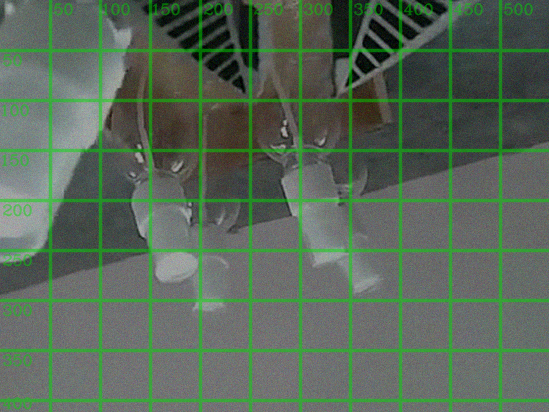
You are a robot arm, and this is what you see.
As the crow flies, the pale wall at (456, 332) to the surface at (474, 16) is 8.6 in.
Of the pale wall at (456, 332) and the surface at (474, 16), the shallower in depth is the surface at (474, 16).
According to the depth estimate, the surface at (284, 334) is 18.5 in from the camera.
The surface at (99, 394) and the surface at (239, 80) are 17.2 in apart.
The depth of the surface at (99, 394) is 19.8 in.
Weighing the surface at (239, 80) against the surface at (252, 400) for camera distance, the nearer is the surface at (239, 80).
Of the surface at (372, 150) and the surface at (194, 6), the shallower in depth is the surface at (194, 6).
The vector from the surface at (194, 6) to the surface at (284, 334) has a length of 15.6 in.
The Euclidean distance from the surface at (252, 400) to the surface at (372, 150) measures 8.1 in.
